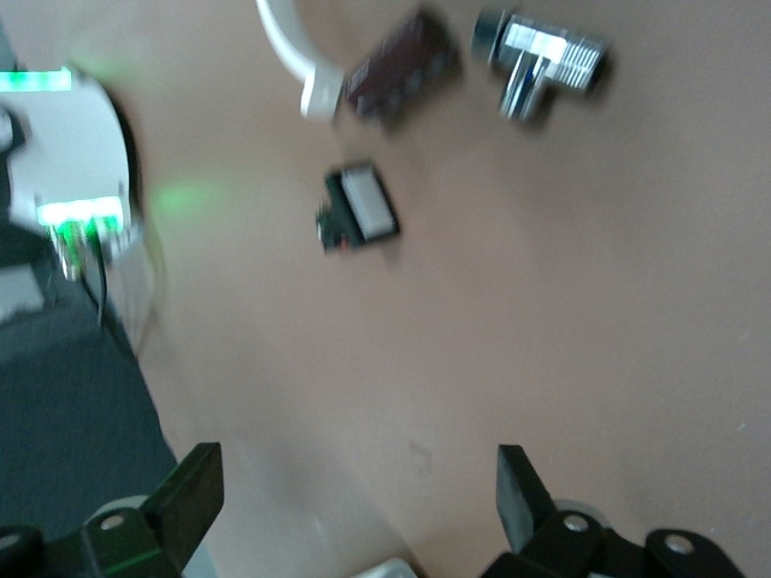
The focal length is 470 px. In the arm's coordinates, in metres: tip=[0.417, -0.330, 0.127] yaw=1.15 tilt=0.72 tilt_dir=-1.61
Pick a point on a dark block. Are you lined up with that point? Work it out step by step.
Dark block: at (400, 68)
Where the gripper would land if it went straight down: (523, 339)
Offset right in the image ~ -0.065 m
Offset up in the image ~ 0.144 m
Image right, in the arm's axes = (cos(yaw), sin(yaw)) = (cos(1.15), sin(1.15)) = (0.408, 0.913)
Image up, in the arm's axes = (-sin(yaw), cos(yaw)) = (-0.913, 0.408)
Move = offset right * image right + offset up * image up = -0.065 * (0.408, 0.913) + 0.144 * (-0.913, 0.408) = (-0.158, -0.001) m
New position = tip + move = (0.417, -0.330) + (-0.158, -0.001) = (0.259, -0.331) m
Length of the move = sqrt((-0.158)**2 + (-0.001)**2) = 0.158 m
Lined up (within 0.02 m)? 0.158 >= 0.02, so no
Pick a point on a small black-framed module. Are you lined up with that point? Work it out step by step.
Small black-framed module: at (359, 208)
Where the gripper would land if it went straight down: (523, 339)
Offset right in the image ~ -0.098 m
Offset up in the image ~ 0.069 m
Image right, in the arm's axes = (cos(yaw), sin(yaw)) = (cos(1.15), sin(1.15)) = (0.408, 0.913)
Image up, in the arm's axes = (-sin(yaw), cos(yaw)) = (-0.913, 0.408)
Move = offset right * image right + offset up * image up = -0.098 * (0.408, 0.913) + 0.069 * (-0.913, 0.408) = (-0.103, -0.061) m
New position = tip + move = (0.417, -0.330) + (-0.103, -0.061) = (0.314, -0.391) m
Length of the move = sqrt((-0.103)**2 + (-0.061)**2) = 0.120 m
Lined up (within 0.02 m)? 0.120 >= 0.02, so no
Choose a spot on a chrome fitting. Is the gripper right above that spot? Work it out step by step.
Chrome fitting: at (539, 63)
Where the gripper would land if it went straight down: (523, 339)
Offset right in the image ~ 0.006 m
Offset up in the image ~ 0.139 m
Image right, in the arm's axes = (cos(yaw), sin(yaw)) = (cos(1.15), sin(1.15)) = (0.408, 0.913)
Image up, in the arm's axes = (-sin(yaw), cos(yaw)) = (-0.913, 0.408)
Move = offset right * image right + offset up * image up = 0.006 * (0.408, 0.913) + 0.139 * (-0.913, 0.408) = (-0.124, 0.062) m
New position = tip + move = (0.417, -0.330) + (-0.124, 0.062) = (0.293, -0.268) m
Length of the move = sqrt((-0.124)**2 + 0.062**2) = 0.139 m
Lined up (within 0.02 m)? 0.139 >= 0.02, so no
